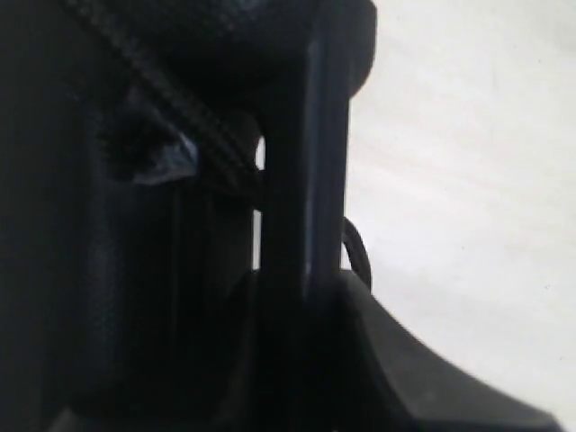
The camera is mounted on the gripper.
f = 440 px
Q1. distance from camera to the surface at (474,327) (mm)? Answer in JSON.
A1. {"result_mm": 319}

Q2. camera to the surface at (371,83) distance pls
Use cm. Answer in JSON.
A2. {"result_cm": 28.5}

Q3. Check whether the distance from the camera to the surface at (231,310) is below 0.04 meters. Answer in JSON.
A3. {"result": false}

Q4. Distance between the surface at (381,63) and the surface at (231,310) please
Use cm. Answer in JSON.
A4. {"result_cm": 23.5}

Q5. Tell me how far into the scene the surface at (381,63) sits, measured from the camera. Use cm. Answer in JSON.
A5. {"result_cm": 28.6}

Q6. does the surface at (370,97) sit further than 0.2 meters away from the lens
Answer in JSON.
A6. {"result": true}

